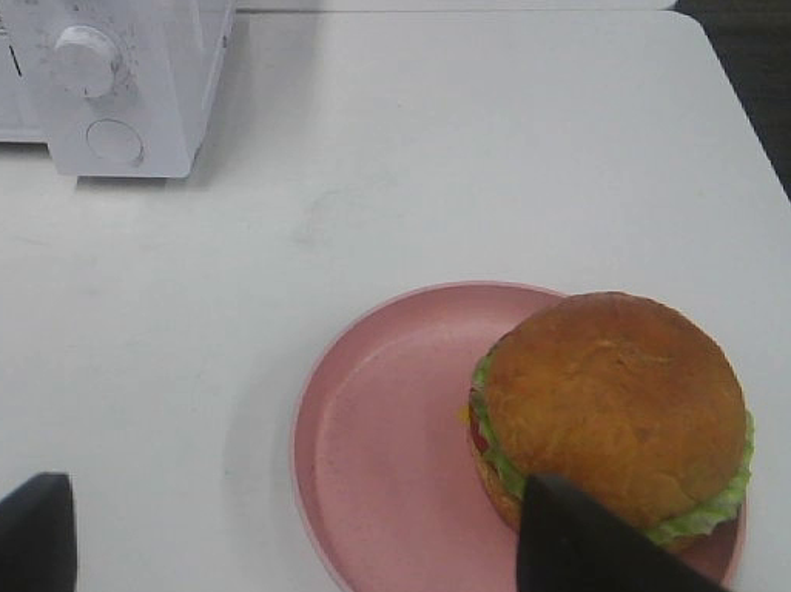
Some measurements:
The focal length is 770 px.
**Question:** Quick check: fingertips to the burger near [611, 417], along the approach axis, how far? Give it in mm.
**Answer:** Close to 159 millimeters.

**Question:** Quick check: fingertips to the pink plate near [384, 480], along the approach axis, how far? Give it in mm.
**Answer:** Close to 233 millimeters.

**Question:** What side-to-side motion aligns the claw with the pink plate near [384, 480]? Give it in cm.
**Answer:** About 4.8 centimeters right, I think.

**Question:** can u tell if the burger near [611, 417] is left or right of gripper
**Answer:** Going by the photo, right.

